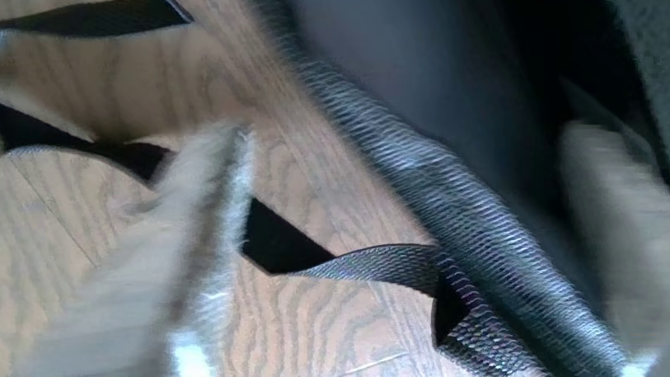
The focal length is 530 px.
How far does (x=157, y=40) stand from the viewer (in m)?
0.230

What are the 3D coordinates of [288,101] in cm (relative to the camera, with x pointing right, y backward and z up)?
(-2.1, -23.7, 3.9)

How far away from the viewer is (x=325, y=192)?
0.839ft

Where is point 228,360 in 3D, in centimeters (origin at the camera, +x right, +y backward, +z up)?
(-6.1, -31.1, -9.9)

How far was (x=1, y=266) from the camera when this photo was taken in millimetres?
294

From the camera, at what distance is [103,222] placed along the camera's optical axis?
0.899 ft

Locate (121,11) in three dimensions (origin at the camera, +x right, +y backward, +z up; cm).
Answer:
(-9.0, -22.6, 7.5)

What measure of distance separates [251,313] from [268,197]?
0.073 m

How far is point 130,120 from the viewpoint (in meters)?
0.248

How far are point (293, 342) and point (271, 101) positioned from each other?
0.139m

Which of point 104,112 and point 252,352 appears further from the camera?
point 252,352

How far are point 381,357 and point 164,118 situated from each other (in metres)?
0.172

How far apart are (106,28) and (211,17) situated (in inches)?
1.83

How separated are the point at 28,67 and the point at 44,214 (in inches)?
2.98

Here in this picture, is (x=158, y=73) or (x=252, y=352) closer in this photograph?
(x=158, y=73)

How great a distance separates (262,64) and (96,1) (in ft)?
0.241

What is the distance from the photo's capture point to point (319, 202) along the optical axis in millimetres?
258

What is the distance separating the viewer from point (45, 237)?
0.283m

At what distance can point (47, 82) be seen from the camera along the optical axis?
0.801 feet

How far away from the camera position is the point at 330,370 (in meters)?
0.306
